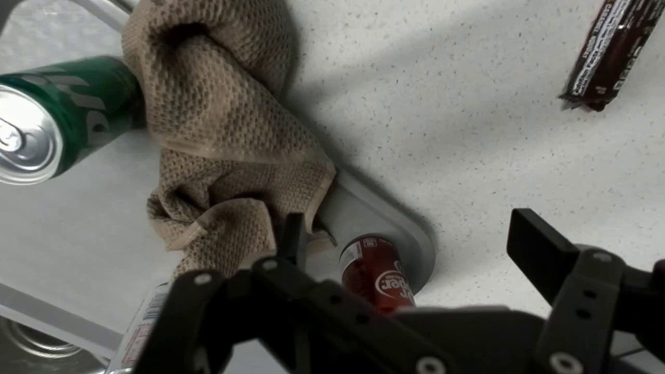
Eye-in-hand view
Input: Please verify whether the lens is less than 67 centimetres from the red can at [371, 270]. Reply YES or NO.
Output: YES.
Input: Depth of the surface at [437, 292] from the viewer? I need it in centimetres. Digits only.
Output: 39.7
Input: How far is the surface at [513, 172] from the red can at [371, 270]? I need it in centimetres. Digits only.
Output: 15.6
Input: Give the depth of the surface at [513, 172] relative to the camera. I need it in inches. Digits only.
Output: 13.4
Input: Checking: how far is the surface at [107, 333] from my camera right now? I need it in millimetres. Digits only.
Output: 382
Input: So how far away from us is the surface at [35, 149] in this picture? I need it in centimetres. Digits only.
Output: 19.5
